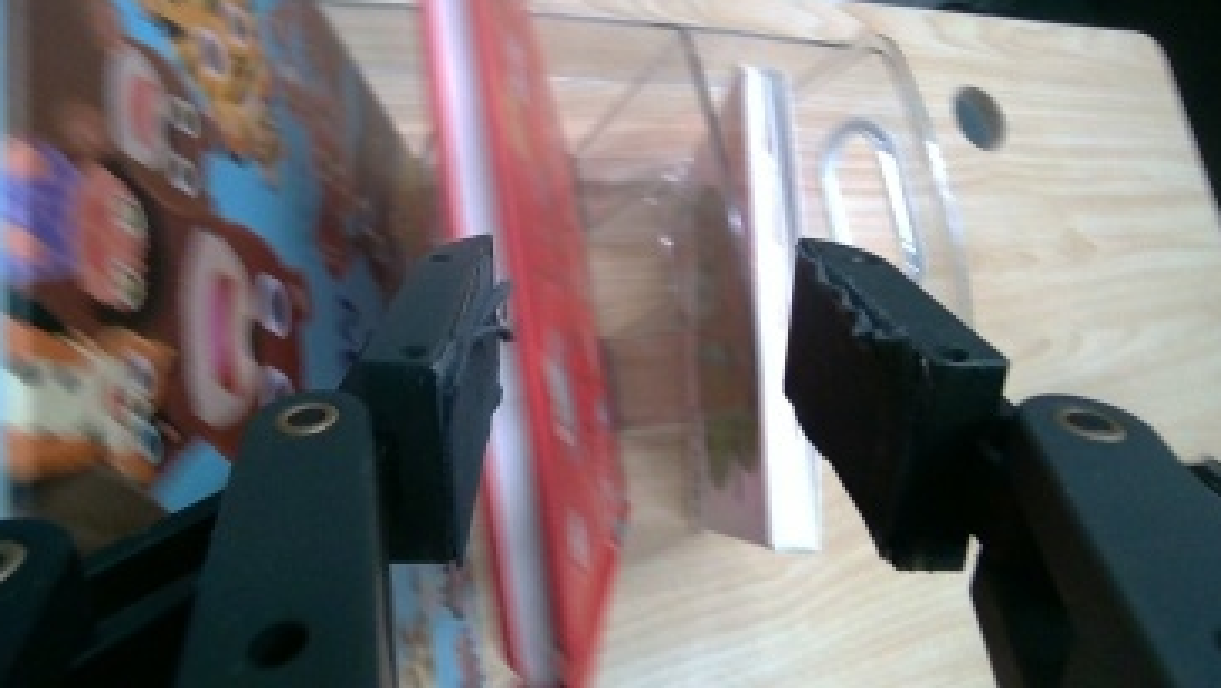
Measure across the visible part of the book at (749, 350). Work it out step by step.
Actual span: about 17.2 cm
Opposite edges: (734, 86), (761, 541)
Apparent span = sqrt((761 - 734)^2 + (541 - 86)^2) = 456 px
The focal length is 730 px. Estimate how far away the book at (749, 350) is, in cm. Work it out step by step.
Depth = focal length * actual span / apparent span = 730 * 17.2 / 456 = 27.5 cm
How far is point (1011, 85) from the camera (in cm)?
54.5
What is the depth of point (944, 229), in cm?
27.2
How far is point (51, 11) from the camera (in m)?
0.09
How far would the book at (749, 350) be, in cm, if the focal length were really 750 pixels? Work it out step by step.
Depth = focal length * actual span / apparent span = 750 * 17.2 / 456 = 28.3 cm
